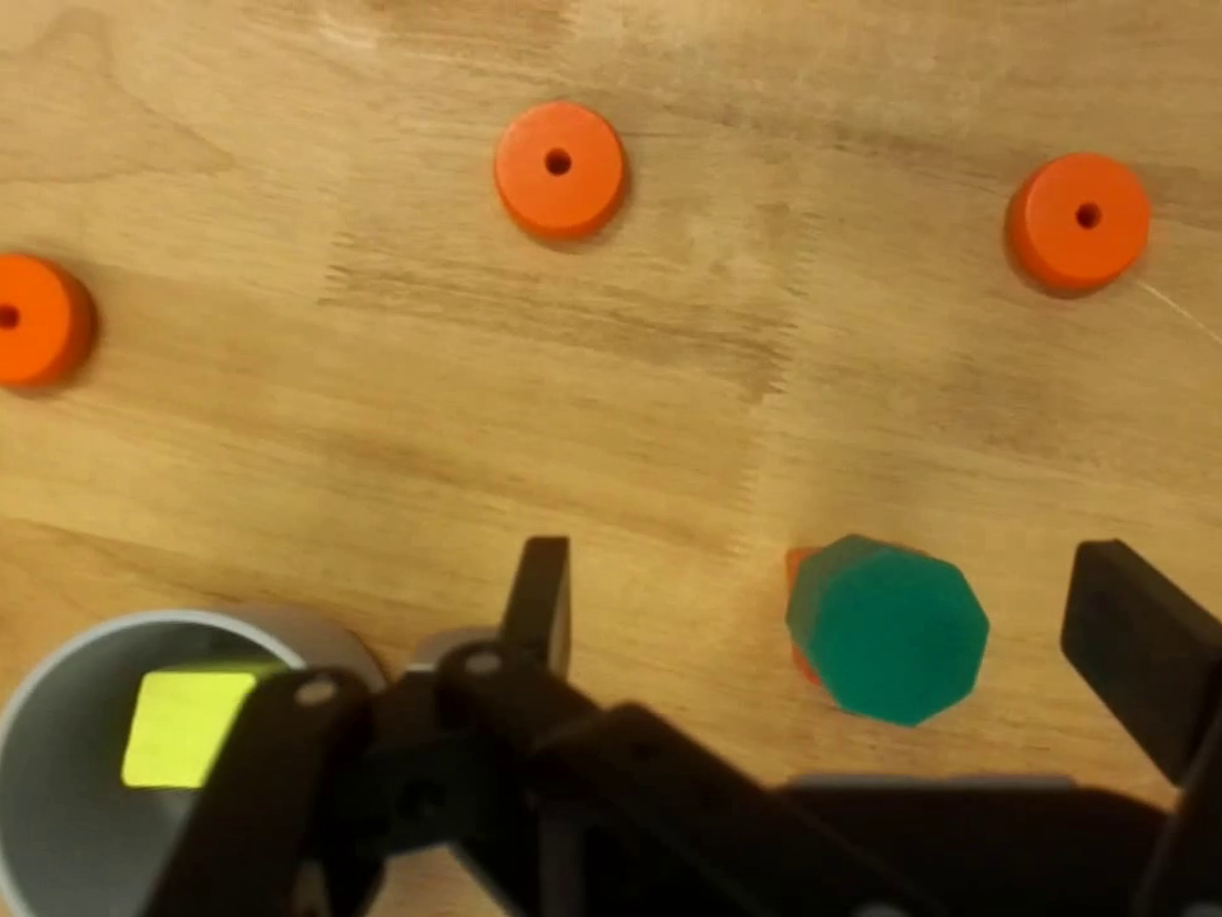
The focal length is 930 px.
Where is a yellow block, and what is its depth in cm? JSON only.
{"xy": [187, 729], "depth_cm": 23.0}
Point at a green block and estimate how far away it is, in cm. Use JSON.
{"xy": [887, 634], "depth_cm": 19.9}
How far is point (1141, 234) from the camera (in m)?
0.258
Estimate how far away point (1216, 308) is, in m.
0.269
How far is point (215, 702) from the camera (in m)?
0.230
